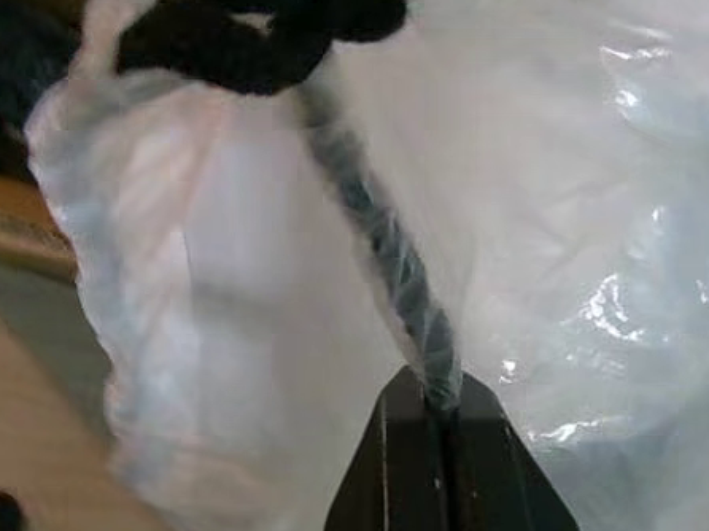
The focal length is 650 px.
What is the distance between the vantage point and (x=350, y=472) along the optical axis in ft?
0.258

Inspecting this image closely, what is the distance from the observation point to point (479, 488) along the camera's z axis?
0.238ft

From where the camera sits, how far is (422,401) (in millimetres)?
86

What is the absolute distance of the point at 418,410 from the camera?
0.275 ft

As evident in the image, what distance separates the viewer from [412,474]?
75mm

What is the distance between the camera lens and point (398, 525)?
2.71 inches

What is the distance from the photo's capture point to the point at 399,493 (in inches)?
2.84

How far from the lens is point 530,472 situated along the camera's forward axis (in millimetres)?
75
